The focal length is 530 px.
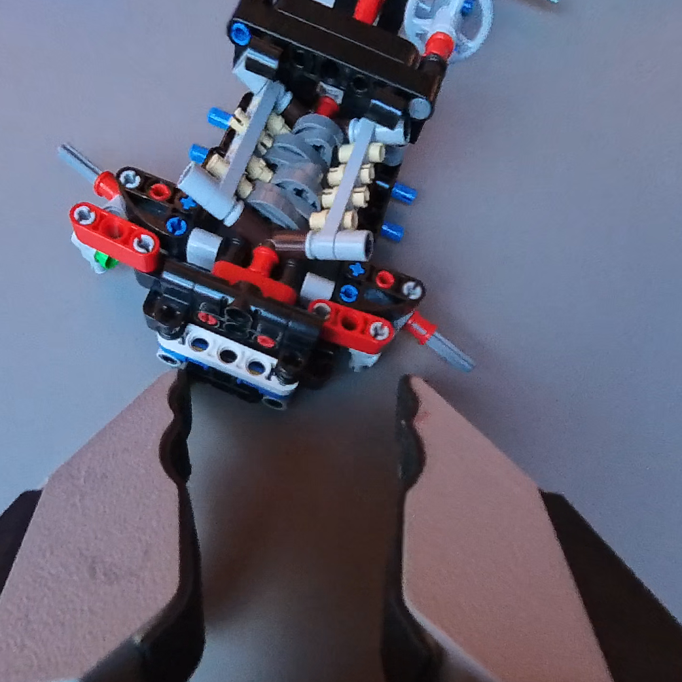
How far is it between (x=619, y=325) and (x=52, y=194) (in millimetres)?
193

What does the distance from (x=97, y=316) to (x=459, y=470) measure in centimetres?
11.3

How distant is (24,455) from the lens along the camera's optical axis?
131 mm

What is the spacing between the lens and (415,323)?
16.4 centimetres

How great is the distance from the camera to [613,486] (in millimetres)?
170

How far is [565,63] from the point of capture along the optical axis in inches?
9.56

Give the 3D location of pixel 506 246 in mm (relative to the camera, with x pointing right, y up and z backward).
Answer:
(57, 31, -199)

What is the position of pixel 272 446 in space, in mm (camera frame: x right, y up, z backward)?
(-20, -31, -149)

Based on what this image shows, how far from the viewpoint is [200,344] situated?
0.133 meters

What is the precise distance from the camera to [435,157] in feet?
0.680

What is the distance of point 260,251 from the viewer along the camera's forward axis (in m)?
0.139

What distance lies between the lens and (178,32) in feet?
0.663

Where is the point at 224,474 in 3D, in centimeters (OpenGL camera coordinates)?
(-3.3, -3.8, -14.2)

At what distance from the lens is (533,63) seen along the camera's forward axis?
23.9cm
